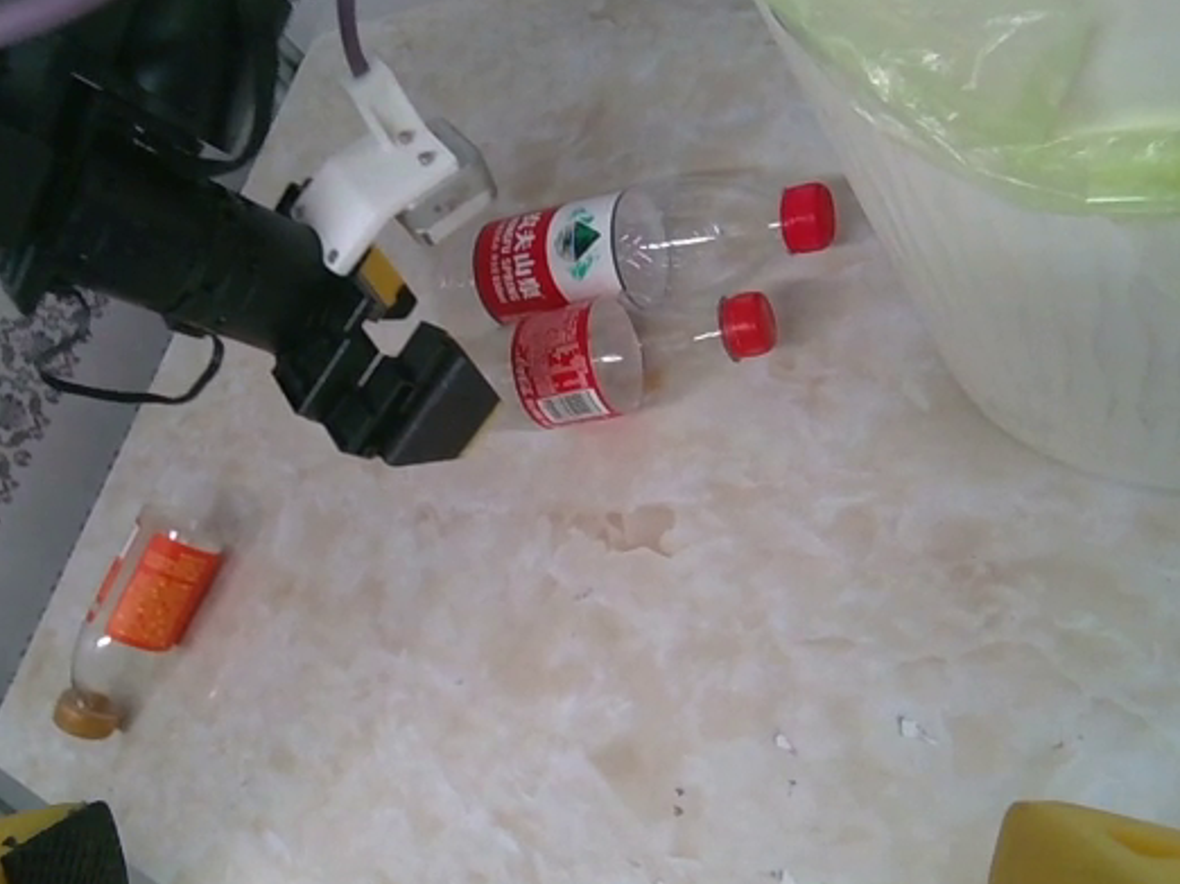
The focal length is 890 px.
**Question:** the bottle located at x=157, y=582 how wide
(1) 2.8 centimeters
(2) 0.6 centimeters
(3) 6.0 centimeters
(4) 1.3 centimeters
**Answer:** (3) 6.0 centimeters

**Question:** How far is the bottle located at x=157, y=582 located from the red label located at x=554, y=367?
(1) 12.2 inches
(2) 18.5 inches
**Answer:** (1) 12.2 inches

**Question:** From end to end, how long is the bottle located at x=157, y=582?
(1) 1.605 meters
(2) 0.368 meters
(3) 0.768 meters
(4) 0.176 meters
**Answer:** (4) 0.176 meters

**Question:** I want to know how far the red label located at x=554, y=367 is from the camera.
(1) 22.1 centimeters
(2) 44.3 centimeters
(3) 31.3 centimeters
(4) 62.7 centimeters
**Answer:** (2) 44.3 centimeters

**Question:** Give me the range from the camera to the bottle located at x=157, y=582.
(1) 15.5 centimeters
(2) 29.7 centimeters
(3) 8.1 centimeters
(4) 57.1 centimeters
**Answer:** (4) 57.1 centimeters

